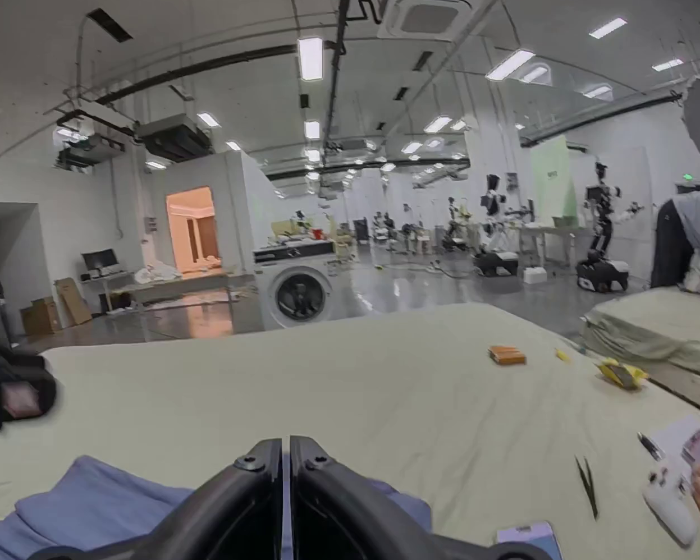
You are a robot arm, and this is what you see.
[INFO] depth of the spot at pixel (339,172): 8.7 metres
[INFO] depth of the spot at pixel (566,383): 0.6 metres
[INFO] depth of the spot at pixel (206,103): 7.4 metres
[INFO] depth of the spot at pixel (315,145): 8.5 metres
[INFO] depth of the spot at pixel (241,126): 8.6 metres
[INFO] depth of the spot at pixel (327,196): 8.6 metres
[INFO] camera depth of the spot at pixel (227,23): 4.6 metres
